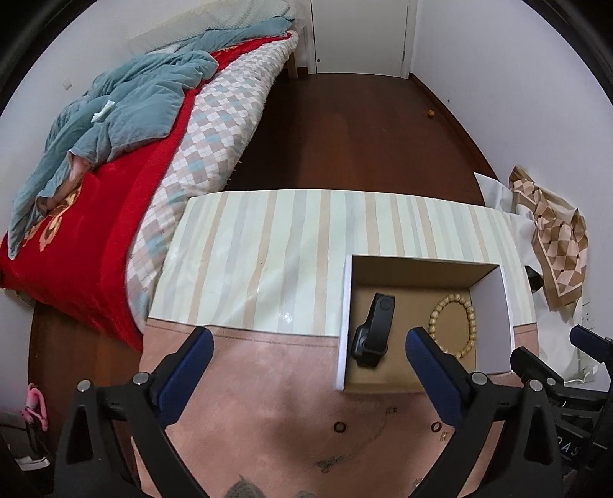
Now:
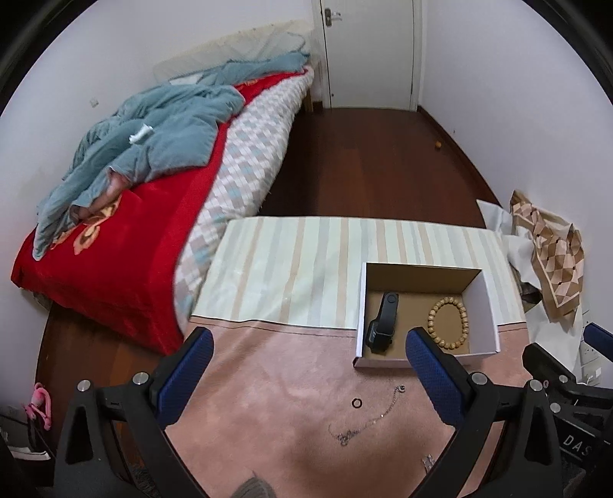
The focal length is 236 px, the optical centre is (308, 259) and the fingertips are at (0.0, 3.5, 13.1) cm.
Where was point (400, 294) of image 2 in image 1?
[396, 293]
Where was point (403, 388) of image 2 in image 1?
[395, 409]
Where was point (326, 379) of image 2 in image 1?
[302, 398]
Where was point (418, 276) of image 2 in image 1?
[419, 271]
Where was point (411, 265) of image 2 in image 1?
[411, 258]
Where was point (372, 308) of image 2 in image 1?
[359, 307]
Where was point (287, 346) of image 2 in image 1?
[254, 357]
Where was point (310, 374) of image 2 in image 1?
[284, 391]
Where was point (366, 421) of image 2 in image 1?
[351, 446]
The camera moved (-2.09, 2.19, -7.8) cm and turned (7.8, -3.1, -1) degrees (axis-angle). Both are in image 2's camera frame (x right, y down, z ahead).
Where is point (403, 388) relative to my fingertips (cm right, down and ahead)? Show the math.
Match in image 1: (395, 409)
Lens distortion: too large to triangulate
Depth ≈ 25.3 cm
Right of the camera ≈ 12.2 cm
Down from the camera ≈ 16.5 cm
From the fingertips = (right, down, depth) − fingertips = (12.2, 16.5, 25.3) − (0.0, 3.5, 13.1) = (12.2, 13.0, 12.2) cm
Between the fingers? no
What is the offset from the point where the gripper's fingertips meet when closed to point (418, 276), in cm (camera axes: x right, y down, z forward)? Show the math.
Match in image 1: (419, 271)
Lens distortion: small
Without the rotation = (419, 271) rotated by (-7.8, 3.1, 1) degrees = (437, 307)
Shift in y = 307 − 276 = 31 px
Pixels from centre = 307 − 259 = 48 px
Depth = (focal length × move down − pixels from centre × move ahead) / shift = (236 × 2.19 − 48 × (-7.8)) / 31 = (516.84 − (-374.4)) / 31 = 891.24 / 31 = 28.7 cm
Right of the camera ≈ 14.6 cm
Down from the camera ≈ 2.2 cm
From the fingertips = (right, down, depth) − fingertips = (14.6, 2.2, 28.7) − (0.0, 3.5, 13.1) = (14.6, -1.3, 15.6) cm
Between the fingers? no
